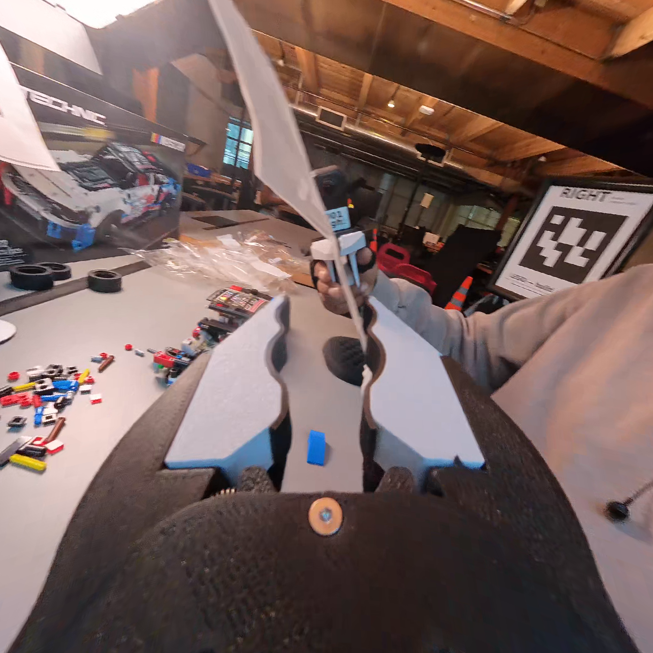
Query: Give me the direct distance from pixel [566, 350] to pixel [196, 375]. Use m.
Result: 0.384 m
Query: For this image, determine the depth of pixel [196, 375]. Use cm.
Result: 8.6 cm
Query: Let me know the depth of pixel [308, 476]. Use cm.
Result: 25.8 cm
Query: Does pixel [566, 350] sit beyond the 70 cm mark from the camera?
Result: no
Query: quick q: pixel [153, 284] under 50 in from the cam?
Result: yes
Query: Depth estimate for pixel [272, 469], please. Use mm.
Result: 247 mm
